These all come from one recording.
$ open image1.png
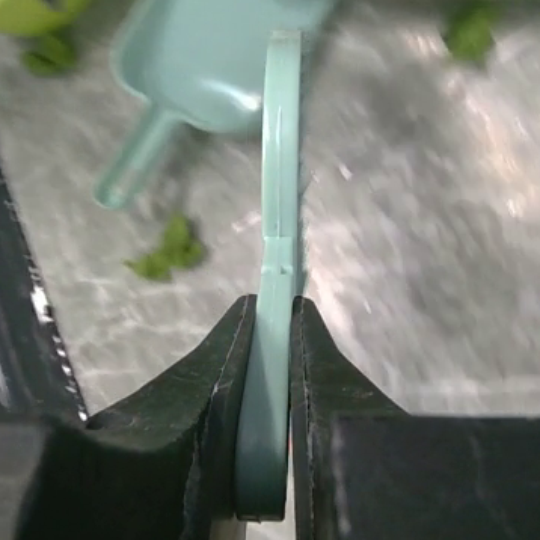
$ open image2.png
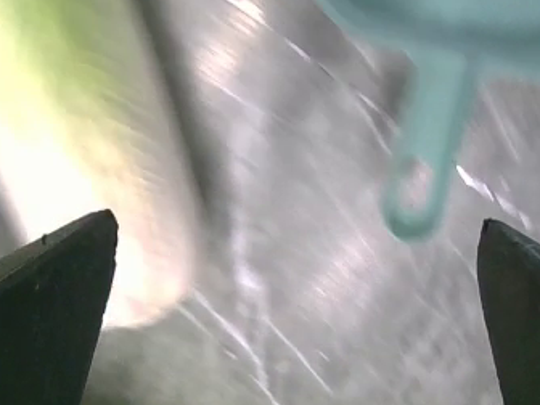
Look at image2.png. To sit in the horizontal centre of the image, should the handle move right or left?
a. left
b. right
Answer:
a
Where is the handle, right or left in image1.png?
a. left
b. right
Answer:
a
